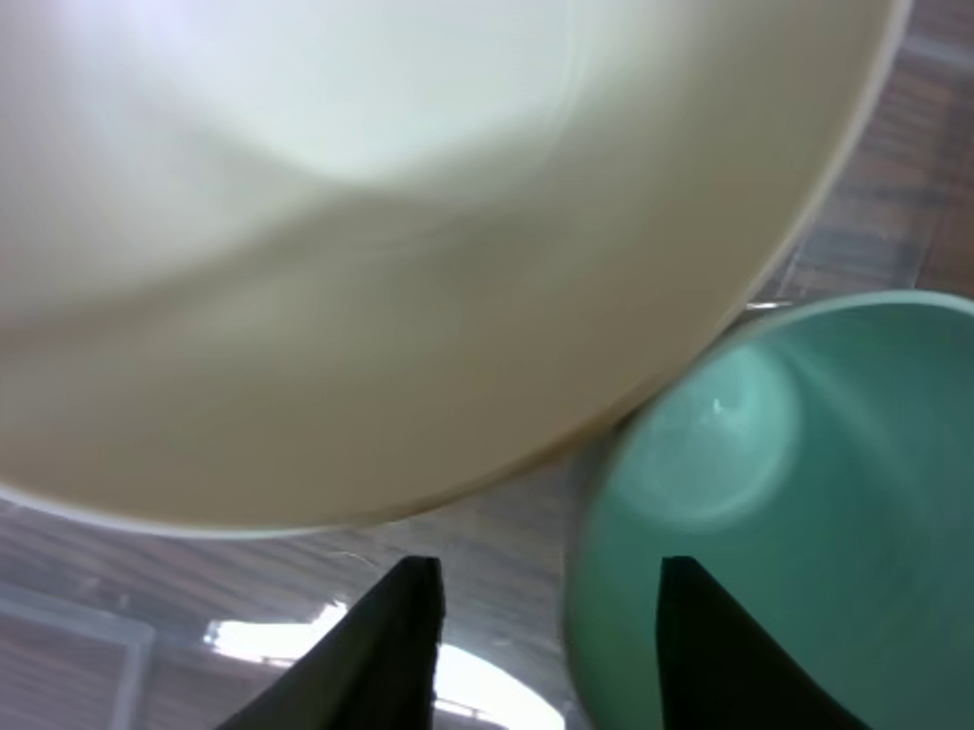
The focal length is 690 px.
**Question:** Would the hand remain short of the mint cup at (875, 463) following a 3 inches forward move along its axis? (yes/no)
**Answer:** No.

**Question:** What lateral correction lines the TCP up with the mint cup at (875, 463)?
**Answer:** 0.071 meters right, more or less.

